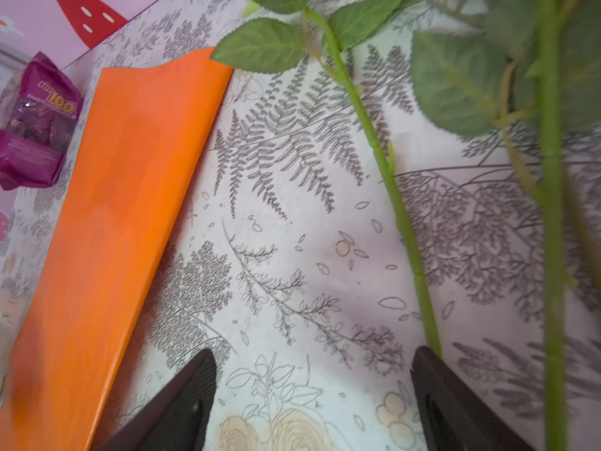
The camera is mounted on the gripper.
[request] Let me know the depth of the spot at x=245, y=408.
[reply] It's roughly 13.9 cm from the lens.
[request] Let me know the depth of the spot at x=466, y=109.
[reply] It's roughly 9.9 cm from the lens.
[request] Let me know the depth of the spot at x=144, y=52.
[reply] It's roughly 30.4 cm from the lens.
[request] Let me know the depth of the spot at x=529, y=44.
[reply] It's roughly 8.3 cm from the lens.
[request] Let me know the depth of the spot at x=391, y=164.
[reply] It's roughly 11.4 cm from the lens.
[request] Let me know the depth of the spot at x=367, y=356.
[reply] It's roughly 10.8 cm from the lens.
